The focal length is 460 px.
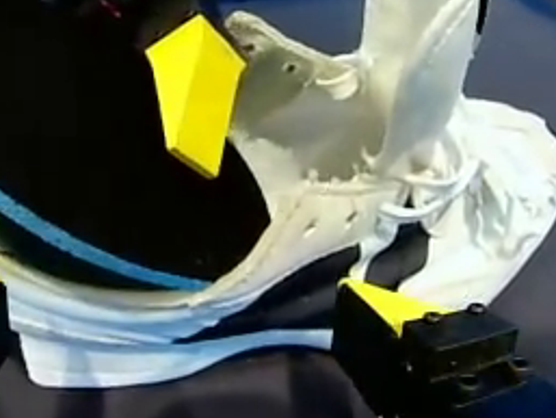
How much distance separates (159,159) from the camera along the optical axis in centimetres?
11.2

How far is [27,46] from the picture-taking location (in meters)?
0.087

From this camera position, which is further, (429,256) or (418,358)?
(429,256)

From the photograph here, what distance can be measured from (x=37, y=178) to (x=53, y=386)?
0.142 metres

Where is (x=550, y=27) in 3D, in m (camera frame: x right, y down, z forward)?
(0.286, -0.158, 0.378)

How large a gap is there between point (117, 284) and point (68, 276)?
0.050ft

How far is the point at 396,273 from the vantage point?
0.167 m

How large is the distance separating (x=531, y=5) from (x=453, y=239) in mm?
370

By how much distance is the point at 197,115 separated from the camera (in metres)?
0.118

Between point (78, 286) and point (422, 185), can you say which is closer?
point (78, 286)

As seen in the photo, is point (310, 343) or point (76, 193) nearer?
point (76, 193)

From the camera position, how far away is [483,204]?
171 millimetres

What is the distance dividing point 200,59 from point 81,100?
37 millimetres

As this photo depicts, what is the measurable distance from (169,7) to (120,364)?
0.139m

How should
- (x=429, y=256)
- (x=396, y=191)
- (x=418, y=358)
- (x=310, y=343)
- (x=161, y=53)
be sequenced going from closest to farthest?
(x=418, y=358), (x=161, y=53), (x=396, y=191), (x=429, y=256), (x=310, y=343)

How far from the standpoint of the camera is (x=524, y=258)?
195 mm

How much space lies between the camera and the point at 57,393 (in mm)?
179

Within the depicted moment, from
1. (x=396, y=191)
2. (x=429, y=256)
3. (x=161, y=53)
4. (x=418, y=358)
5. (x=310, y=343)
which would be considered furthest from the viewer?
(x=310, y=343)

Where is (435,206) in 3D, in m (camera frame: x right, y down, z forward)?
(0.056, 0.001, 0.155)

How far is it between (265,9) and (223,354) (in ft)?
0.924

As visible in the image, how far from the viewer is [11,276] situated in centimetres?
12.1

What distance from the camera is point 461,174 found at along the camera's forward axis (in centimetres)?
15.4

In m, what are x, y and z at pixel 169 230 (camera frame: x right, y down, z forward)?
(-0.026, 0.006, 0.109)
